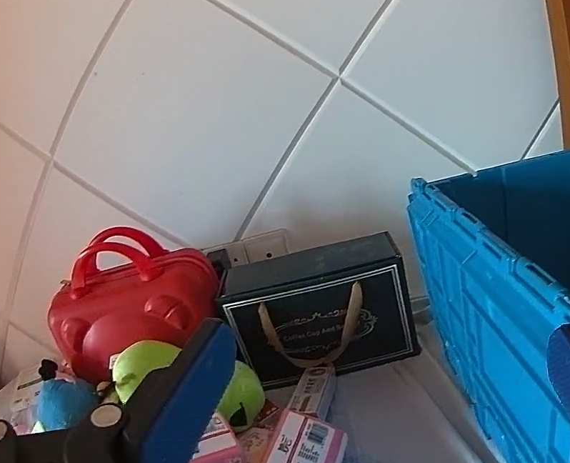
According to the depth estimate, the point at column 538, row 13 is 707 millimeters from the camera.
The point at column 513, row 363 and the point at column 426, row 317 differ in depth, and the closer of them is the point at column 513, row 363.
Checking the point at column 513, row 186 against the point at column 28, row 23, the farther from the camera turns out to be the point at column 28, row 23.
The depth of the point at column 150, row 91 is 760 millimeters.
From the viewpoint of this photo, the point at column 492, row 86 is 760 millimeters away.
